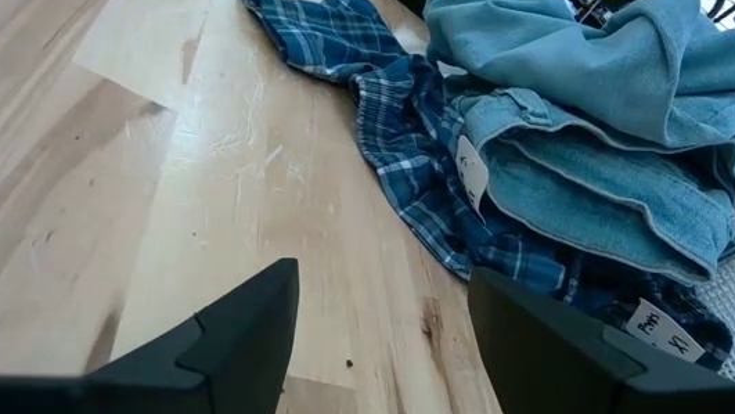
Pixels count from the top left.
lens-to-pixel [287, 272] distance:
94 millimeters
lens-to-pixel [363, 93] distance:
276 millimeters
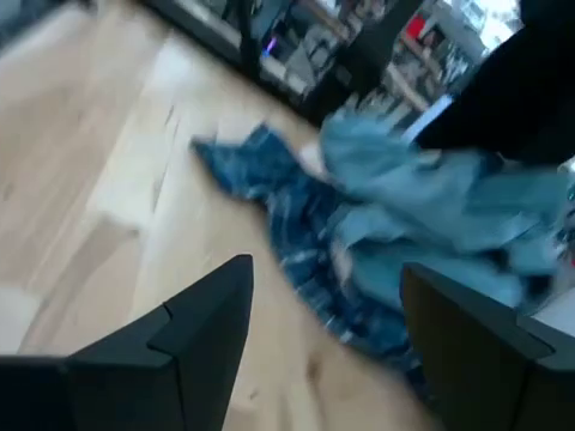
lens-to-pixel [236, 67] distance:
584 millimeters
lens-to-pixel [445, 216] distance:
311 millimeters
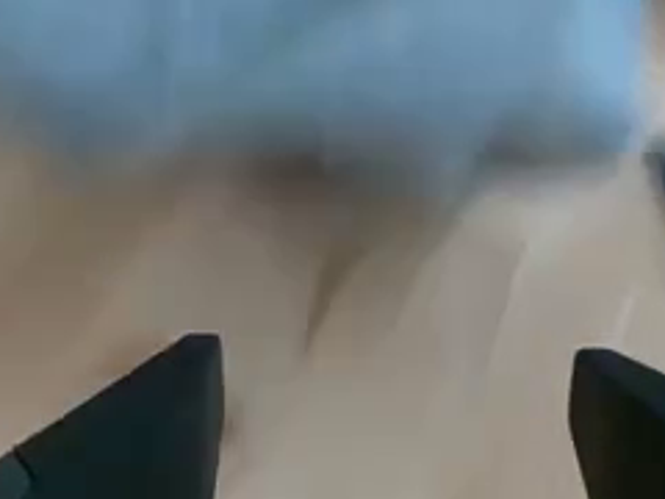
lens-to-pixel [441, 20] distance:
145 millimeters
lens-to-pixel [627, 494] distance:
91 millimeters
